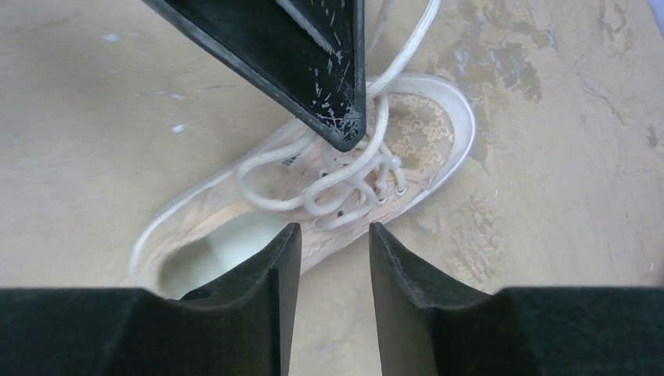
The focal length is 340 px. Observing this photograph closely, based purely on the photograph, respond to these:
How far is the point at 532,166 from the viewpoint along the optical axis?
0.310 metres

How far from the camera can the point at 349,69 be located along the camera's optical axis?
0.378ft

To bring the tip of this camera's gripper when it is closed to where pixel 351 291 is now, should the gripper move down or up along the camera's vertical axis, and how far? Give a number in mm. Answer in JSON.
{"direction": "down", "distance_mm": 60}

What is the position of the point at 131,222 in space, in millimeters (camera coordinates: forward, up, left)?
(223, -19, 137)

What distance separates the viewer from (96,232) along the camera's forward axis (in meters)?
0.218

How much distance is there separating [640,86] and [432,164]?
291 mm

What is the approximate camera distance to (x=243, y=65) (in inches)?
3.91

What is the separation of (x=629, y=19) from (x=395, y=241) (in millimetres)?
410

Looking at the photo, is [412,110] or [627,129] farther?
[627,129]

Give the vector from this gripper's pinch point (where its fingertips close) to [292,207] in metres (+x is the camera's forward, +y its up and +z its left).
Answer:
(0.018, 0.009, 0.021)

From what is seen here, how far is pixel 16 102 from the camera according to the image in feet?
0.679

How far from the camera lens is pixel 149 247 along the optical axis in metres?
0.174

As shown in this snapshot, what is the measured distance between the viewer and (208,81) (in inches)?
9.33

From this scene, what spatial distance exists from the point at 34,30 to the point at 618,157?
494 millimetres

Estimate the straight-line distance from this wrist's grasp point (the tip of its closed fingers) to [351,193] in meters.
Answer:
0.054

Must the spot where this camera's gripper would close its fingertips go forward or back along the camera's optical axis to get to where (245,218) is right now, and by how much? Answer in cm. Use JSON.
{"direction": "forward", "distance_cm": 3.7}

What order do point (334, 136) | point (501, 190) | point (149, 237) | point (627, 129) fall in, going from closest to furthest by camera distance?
point (334, 136) < point (149, 237) < point (501, 190) < point (627, 129)

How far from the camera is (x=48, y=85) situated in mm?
212

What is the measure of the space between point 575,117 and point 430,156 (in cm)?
19.7

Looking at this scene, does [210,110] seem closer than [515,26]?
Yes

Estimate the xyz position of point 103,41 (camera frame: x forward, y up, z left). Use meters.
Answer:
(0.220, 0.100, 0.153)

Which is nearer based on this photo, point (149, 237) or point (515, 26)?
point (149, 237)

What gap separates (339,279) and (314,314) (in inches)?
1.26

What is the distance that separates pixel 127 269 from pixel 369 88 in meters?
0.200

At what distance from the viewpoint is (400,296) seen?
0.078 meters

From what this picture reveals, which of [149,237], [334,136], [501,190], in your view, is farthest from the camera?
[501,190]

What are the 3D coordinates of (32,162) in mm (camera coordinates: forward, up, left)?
(209, 19, 190)
